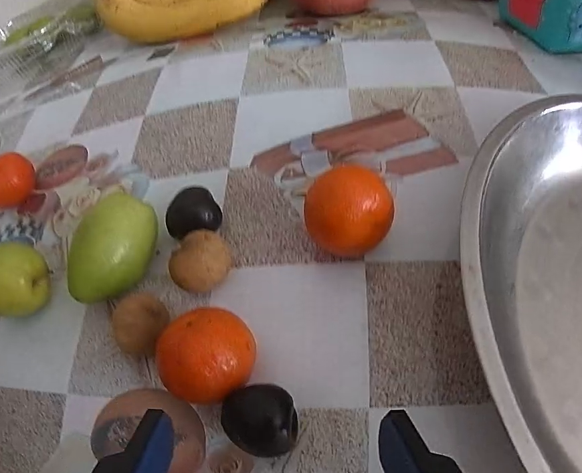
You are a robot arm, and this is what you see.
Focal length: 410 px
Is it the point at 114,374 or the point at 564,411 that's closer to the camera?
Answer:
The point at 564,411
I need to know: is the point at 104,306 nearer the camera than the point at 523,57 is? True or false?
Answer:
True
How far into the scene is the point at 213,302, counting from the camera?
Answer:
16.9 cm
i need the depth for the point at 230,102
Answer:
24.4 cm
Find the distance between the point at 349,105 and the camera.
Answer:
22.6 cm
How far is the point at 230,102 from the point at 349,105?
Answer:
7.2 cm
